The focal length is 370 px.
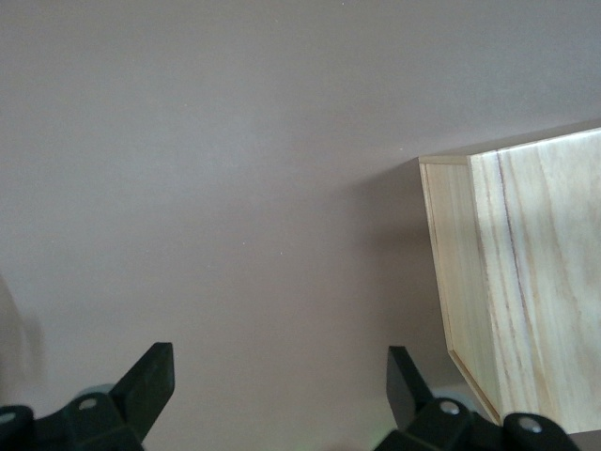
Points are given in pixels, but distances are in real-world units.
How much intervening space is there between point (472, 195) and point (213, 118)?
40.7 centimetres

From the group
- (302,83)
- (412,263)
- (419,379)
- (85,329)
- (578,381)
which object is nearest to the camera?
(419,379)

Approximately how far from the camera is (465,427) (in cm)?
9.7

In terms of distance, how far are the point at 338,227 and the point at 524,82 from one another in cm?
36.1

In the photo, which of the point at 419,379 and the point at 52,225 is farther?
the point at 52,225

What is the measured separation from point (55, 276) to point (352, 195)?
55.0cm

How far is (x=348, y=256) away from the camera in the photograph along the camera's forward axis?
0.617 m

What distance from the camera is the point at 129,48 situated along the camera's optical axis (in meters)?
0.570

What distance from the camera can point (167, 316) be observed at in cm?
65.6

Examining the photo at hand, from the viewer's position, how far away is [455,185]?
1.412 feet

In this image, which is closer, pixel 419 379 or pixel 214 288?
pixel 419 379

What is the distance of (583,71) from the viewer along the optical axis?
1.781ft

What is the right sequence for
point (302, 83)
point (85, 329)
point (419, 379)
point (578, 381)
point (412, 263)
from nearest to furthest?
point (419, 379) < point (578, 381) < point (302, 83) < point (412, 263) < point (85, 329)

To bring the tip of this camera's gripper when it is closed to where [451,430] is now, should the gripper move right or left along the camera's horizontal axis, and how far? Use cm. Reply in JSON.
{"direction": "right", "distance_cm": 4.9}

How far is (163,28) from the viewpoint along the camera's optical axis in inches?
22.12

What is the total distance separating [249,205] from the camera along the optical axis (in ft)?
1.998

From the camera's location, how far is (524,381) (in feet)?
1.351

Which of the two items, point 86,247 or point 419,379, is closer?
point 419,379

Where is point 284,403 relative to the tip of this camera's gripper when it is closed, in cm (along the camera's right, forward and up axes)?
(-2.6, 51.4, -26.4)

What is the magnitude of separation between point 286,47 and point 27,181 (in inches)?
19.48

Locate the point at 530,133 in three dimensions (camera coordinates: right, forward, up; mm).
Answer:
(354, 563, 149)

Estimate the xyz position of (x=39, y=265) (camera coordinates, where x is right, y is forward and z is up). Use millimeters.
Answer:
(-475, 650, -65)

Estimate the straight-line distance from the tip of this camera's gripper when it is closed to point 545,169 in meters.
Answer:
0.349

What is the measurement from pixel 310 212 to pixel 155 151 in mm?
275

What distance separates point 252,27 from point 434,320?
0.564 m

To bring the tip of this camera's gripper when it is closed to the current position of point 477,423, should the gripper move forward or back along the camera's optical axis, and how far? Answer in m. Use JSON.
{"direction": "back", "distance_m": 0.061}

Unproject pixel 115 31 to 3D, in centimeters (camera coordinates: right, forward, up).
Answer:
(-29.6, 56.6, 31.1)
